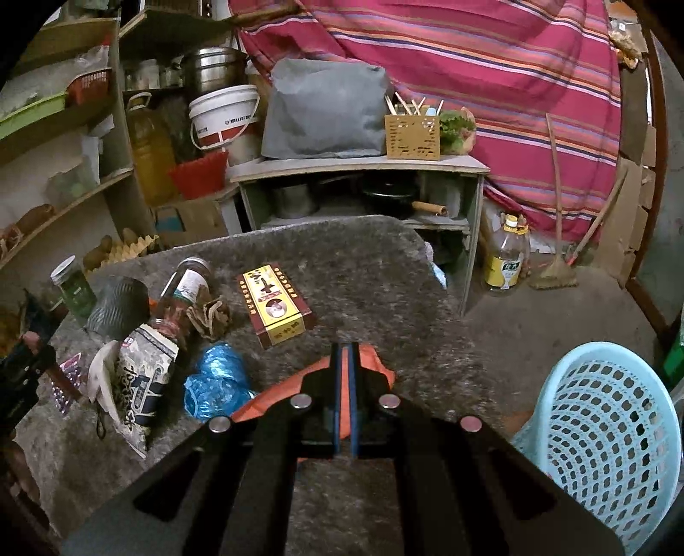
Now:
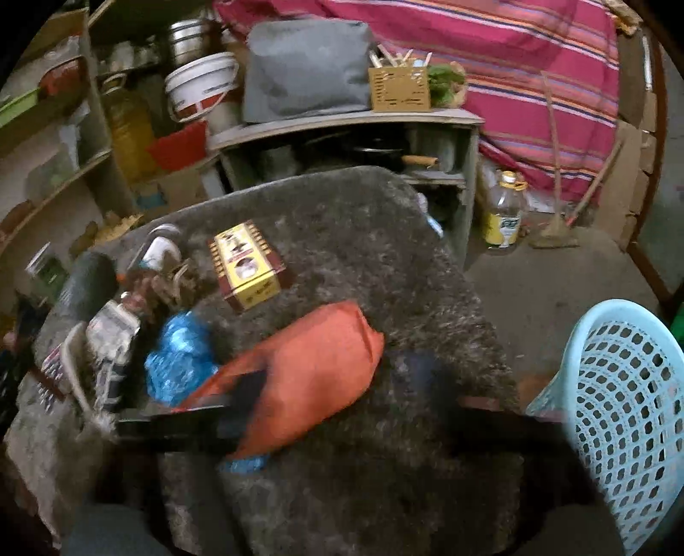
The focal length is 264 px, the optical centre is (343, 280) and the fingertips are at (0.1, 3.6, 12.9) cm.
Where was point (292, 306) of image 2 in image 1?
[317, 345]
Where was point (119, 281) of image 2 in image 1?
[150, 306]
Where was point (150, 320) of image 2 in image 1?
[183, 346]
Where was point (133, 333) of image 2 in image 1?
[172, 357]
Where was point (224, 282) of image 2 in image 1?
[256, 319]
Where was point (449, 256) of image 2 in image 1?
[451, 305]
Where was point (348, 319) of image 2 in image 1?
[367, 359]
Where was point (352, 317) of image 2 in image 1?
[368, 357]
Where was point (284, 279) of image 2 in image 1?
[309, 321]
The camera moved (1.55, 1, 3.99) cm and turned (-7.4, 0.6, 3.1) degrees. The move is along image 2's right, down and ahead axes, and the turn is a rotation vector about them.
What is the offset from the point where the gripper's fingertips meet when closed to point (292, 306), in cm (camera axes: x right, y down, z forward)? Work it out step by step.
In image 1: (317, 345)
Lens distortion: small
Corrected for the turn = (317, 345) rotated by (7.4, -0.6, -3.1) degrees = (317, 311)
Parallax in x = 317 - 292 = 25 px
Pixels from centre = 317 - 343 = -26 px
Depth = (focal length * move right - pixels from centre * move ahead) / parallax = (264 * 1.55 - (-26) * 3.99) / 25 = (409.2 - (-103.74)) / 25 = 512.94 / 25 = 20.5 cm
Right of the camera = (x - centre x) * depth / focal length = (292 - 343) * 20.5 / 264 = -4.0 cm
Down from the camera = (y - centre y) * depth / focal length = (306 - 280) * 20.5 / 264 = 2.0 cm
From the fingertips = (right, down, depth) - fingertips = (-4.0, 2.0, 20.5) - (0.1, 3.6, 12.9) = (-4.1, -1.6, 7.6) cm
Between the fingers? no
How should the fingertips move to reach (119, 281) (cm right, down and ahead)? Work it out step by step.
In image 1: (150, 306)
Lens distortion: too large to triangulate
Depth ~ 20.4 cm
Right of the camera ~ -23.7 cm
Down from the camera ~ 0.1 cm
From the fingertips = (right, down, depth) - fingertips = (-23.7, 0.1, 20.4) - (0.1, 3.6, 12.9) = (-23.8, -3.5, 7.5) cm
Between the fingers? no
